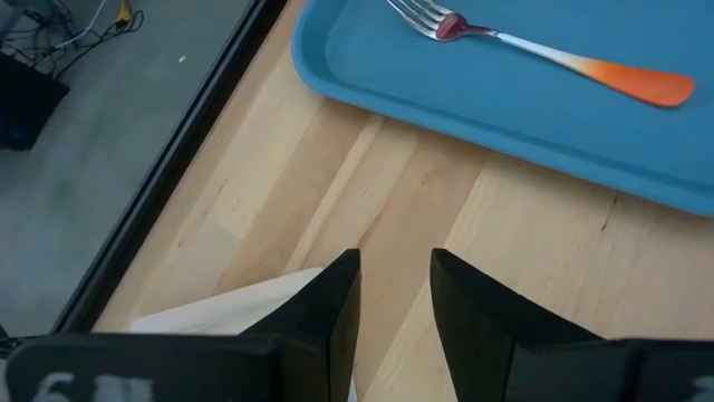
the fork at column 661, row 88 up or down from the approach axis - Up.
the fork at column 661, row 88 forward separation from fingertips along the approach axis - 11.9 centimeters.
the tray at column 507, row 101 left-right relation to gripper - Right.
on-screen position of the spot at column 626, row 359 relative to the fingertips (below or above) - Below.
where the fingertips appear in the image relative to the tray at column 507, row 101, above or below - Below.
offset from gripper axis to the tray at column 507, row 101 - 8.7 centimeters to the right; 3.8 centimeters up.
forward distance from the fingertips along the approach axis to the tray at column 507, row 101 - 15.3 centimeters.
